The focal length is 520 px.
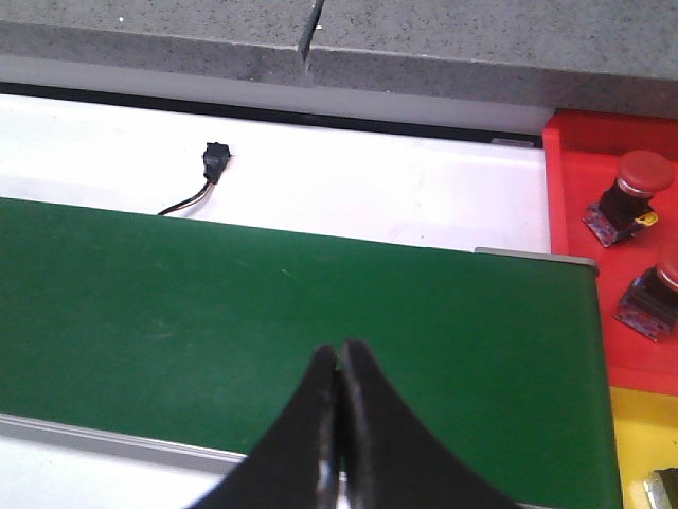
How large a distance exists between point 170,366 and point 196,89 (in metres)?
0.307

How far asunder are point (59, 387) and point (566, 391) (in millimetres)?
289

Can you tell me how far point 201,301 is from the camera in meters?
0.333

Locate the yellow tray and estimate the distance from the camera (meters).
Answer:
[636,446], 0.339 meters

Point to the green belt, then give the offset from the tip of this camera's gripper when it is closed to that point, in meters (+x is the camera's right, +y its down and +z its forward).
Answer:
(266, 319), offset (-0.046, 0.016, 0.208)

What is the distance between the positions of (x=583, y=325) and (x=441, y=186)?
7.52 inches

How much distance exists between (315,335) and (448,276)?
9.4 centimetres

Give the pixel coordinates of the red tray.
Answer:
(577, 171)

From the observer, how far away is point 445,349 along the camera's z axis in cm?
31.0

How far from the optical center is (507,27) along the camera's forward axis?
17.40 inches

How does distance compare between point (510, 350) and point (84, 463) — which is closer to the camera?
point (510, 350)

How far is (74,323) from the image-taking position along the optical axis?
0.328m

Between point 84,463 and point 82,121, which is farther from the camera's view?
point 82,121

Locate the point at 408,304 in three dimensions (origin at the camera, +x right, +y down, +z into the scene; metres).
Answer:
(0.046, 0.039, 0.327)

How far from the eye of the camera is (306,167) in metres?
0.489

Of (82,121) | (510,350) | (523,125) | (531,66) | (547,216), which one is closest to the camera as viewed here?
(510,350)

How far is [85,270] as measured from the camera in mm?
349

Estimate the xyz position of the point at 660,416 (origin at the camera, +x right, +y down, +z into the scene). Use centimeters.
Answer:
(21.0, 11.2, 33.9)

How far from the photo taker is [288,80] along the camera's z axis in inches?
18.29

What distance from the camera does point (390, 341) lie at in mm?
314
